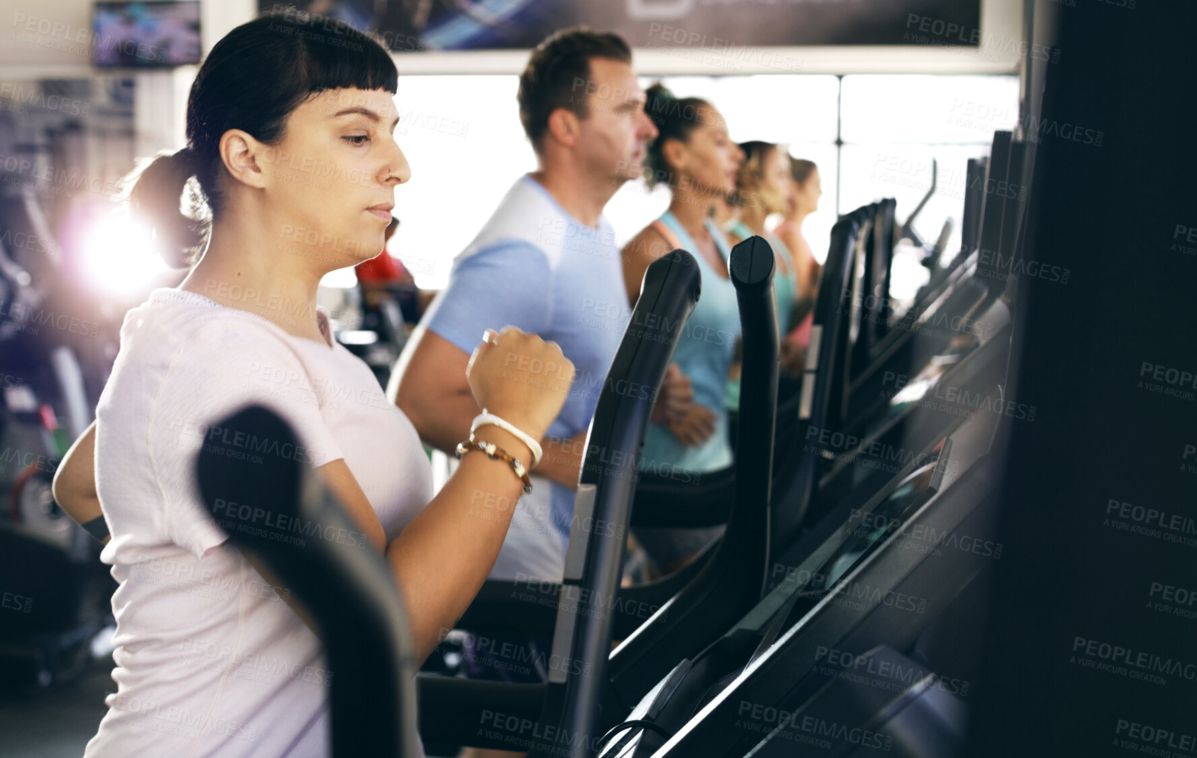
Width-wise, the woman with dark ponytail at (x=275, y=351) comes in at 0.39 m.
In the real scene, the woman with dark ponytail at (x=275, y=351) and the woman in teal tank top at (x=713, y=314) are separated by 1.37 m, point to point.
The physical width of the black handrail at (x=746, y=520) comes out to 0.04 m.
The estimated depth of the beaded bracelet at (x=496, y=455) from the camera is 1.33 m.
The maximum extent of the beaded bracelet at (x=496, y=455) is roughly 0.07 m.
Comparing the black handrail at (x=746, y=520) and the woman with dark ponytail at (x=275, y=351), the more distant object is the black handrail.
